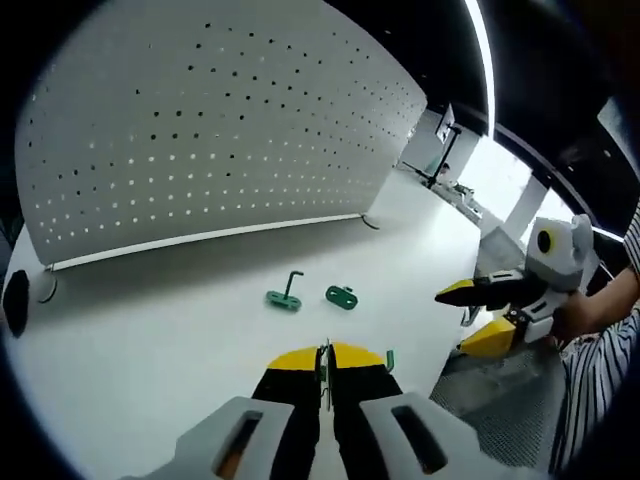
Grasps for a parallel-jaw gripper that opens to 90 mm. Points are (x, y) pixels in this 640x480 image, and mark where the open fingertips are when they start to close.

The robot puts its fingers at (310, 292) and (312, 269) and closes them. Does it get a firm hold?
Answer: No

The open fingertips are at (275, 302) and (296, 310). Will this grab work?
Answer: No

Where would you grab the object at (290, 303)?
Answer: [[279, 289], [299, 296]]

